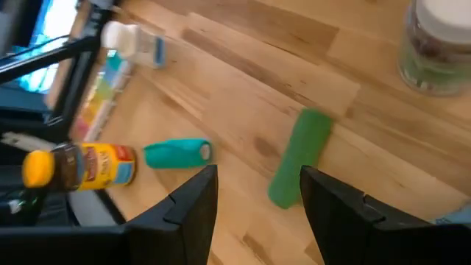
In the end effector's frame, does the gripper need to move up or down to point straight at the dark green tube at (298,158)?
down

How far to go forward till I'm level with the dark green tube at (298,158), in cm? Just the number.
12.4

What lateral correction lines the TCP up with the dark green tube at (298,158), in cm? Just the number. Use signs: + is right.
+4.8

